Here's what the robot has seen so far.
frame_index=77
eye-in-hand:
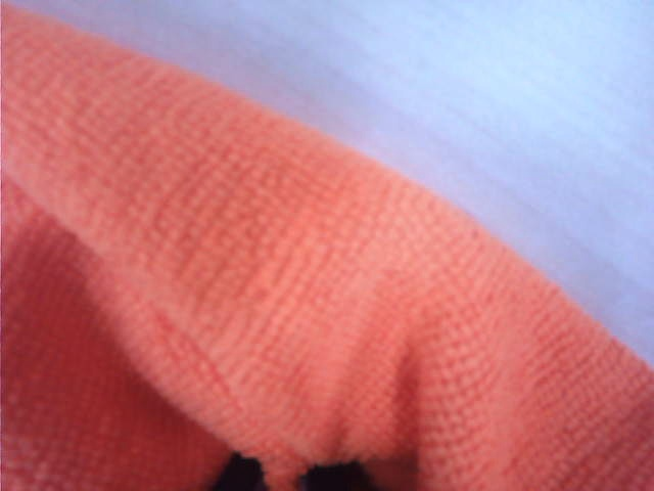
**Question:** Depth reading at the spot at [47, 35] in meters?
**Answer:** Depth: 0.084 m.

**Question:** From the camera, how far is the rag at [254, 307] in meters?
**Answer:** Roughly 0.075 m.

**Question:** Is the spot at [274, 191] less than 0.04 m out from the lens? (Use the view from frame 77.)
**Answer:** no

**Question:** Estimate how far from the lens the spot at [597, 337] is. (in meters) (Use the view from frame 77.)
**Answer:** Looks like 0.092 m.

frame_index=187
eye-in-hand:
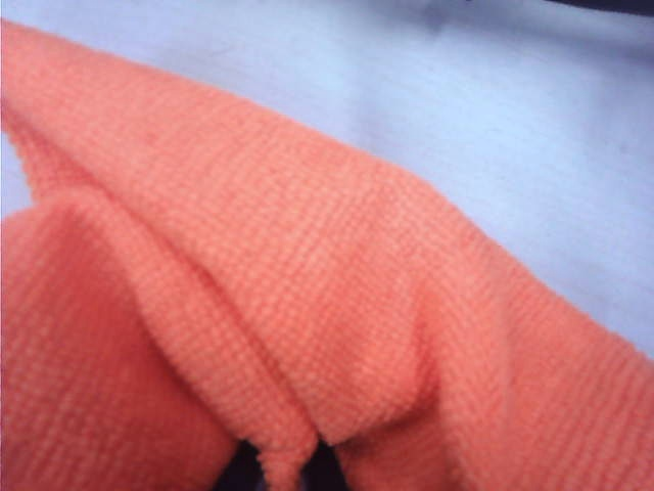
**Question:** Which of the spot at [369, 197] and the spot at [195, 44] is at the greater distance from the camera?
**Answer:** The more distant is the spot at [195, 44].

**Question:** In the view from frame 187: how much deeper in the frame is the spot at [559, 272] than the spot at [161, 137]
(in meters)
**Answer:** Looks like 0.040 m.

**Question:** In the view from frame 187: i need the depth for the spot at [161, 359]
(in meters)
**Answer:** It's about 0.075 m away.

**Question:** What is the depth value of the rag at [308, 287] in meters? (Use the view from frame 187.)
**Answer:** 0.074 m or so.

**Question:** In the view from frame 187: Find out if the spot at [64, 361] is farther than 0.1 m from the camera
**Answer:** no

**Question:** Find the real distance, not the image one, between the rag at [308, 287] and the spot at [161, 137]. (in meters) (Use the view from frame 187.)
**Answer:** 0.037 m

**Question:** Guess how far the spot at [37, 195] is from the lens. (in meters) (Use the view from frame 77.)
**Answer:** About 0.079 m.

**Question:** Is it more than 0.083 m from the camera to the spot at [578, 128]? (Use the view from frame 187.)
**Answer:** yes

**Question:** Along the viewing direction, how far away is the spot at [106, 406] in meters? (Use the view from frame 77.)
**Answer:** About 0.072 m.

